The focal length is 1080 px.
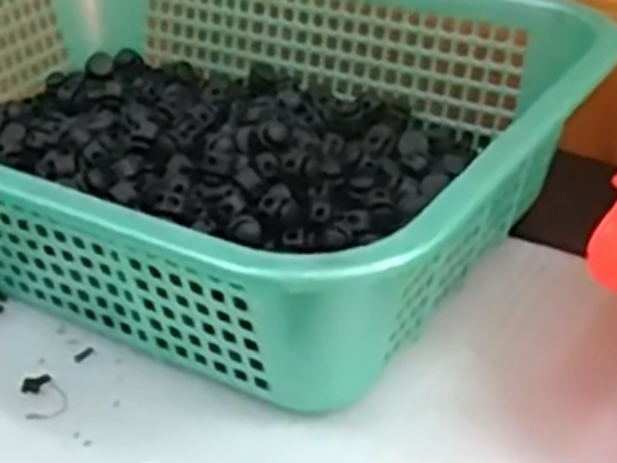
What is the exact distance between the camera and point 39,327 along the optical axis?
1.712 feet

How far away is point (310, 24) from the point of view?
68.5 centimetres

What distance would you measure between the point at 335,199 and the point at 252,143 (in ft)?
0.208

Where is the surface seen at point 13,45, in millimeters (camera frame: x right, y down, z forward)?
(-191, -120, 700)

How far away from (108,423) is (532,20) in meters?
0.321

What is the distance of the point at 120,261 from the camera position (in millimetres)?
454

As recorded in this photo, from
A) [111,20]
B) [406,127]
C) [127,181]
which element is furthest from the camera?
[111,20]

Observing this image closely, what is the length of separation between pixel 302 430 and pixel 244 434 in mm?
25

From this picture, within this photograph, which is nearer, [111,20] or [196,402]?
[196,402]

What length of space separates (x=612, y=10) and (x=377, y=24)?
0.136 m

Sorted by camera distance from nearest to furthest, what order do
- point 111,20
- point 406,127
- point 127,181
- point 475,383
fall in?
point 475,383 → point 127,181 → point 406,127 → point 111,20

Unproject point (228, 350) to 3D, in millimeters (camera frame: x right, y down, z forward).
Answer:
(-34, 50, 457)

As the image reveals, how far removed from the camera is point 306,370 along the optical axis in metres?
0.446

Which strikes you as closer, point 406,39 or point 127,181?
point 127,181

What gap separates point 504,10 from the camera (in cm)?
61.4

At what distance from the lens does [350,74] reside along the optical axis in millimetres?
679

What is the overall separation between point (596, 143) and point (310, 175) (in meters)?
0.214

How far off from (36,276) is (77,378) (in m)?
0.054

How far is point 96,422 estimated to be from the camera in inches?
18.60

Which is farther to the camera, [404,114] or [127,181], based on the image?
[404,114]

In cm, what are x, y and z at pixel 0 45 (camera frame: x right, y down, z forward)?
(-19.7, -11.9, 69.2)

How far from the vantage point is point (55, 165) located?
58.2 centimetres

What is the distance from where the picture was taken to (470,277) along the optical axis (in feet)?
1.771
